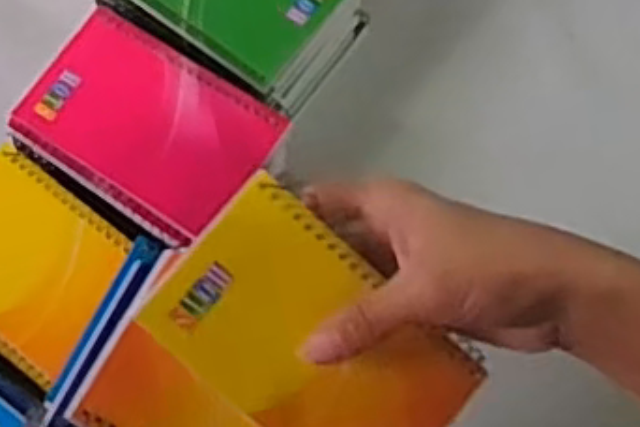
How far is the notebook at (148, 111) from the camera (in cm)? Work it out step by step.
Edge pixels: (51, 61), (240, 189)
Physical size ≈ 12.5 cm
Size in pixels = √((240 - 51)² + (189 - 61)²) = 228 px
Focal length ≈ 1060 px
Distance = focal length × physical size / size in pixels = 1060 × 12.5 / 228 = 58.1 cm
